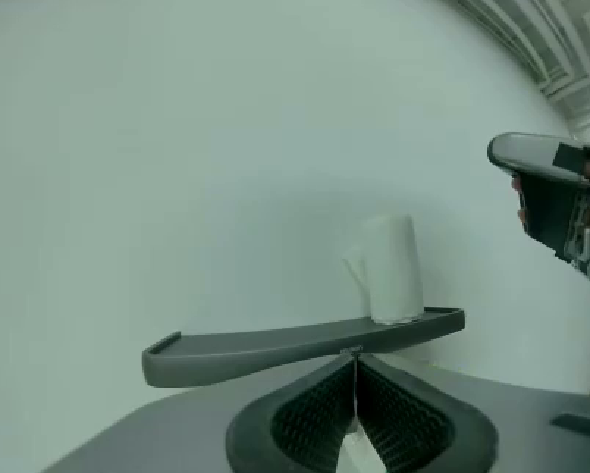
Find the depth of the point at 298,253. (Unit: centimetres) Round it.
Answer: Close to 26 centimetres.
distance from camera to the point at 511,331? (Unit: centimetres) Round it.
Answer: Roughly 31 centimetres.
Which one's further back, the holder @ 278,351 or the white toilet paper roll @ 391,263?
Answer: The white toilet paper roll is further away.
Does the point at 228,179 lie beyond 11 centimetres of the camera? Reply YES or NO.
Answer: YES
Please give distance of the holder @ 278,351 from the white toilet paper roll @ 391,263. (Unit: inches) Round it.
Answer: It's about 5 inches.
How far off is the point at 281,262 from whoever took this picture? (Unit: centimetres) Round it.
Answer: 26 centimetres from the camera.
